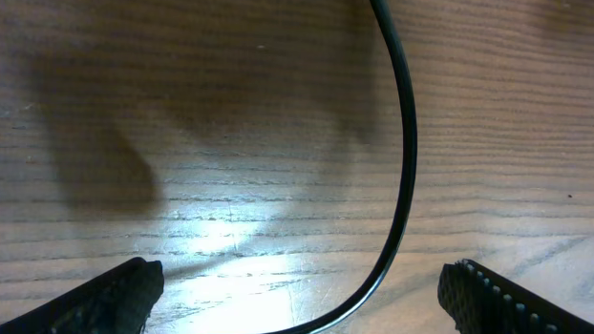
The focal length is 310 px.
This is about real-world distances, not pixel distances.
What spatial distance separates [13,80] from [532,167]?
22.6 centimetres

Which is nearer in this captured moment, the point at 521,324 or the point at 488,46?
the point at 521,324

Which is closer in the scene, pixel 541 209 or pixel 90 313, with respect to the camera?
pixel 90 313

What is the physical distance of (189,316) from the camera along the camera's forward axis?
0.131 m

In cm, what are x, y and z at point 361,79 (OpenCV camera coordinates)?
(2.6, -3.5, 12.3)

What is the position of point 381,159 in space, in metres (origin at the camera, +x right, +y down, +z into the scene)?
(0.037, -0.003, 0.137)

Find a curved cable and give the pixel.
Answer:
[406,138]

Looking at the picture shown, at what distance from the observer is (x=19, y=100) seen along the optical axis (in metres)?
0.094

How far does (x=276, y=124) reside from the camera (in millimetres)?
119

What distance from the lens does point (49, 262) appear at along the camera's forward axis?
109 mm

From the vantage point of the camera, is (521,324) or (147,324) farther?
(147,324)

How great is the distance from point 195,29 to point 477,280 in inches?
4.47

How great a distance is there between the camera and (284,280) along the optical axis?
0.140 metres

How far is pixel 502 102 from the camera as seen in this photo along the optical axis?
147mm

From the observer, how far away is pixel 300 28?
0.365ft

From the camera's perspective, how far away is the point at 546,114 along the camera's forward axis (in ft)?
0.518

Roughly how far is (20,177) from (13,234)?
20 mm
